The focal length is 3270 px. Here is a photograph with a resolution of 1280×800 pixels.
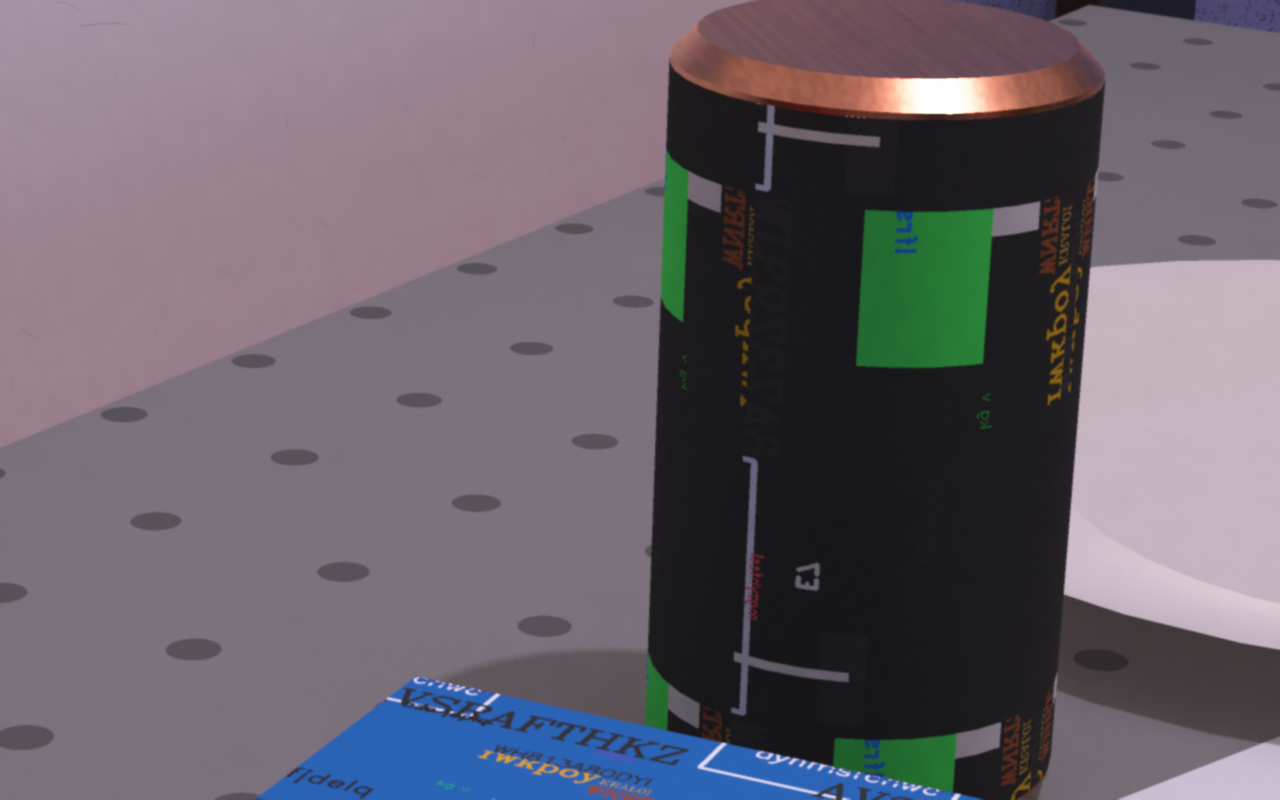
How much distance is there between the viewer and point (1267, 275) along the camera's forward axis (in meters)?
0.755

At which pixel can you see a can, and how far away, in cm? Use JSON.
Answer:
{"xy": [871, 384], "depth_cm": 47.9}

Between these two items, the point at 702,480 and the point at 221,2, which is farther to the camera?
the point at 221,2

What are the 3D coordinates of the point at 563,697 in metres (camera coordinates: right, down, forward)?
(-0.013, 0.051, 0.558)

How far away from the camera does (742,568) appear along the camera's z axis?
496mm

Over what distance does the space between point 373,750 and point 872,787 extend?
68 millimetres

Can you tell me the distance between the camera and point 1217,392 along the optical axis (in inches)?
27.98

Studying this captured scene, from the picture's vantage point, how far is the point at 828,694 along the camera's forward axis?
1.627 ft

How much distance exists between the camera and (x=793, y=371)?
0.482 meters

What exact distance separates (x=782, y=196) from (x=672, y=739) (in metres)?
0.081

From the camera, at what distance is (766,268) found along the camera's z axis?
479 millimetres

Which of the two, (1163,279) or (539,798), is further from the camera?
(1163,279)

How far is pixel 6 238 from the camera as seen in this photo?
788 mm

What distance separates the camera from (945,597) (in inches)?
19.38

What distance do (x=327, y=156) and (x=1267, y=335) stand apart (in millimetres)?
284

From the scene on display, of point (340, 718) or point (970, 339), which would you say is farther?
point (340, 718)

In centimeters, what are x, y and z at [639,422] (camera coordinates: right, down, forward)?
(0.0, 0.5, 69.3)

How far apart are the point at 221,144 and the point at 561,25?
16.6 centimetres
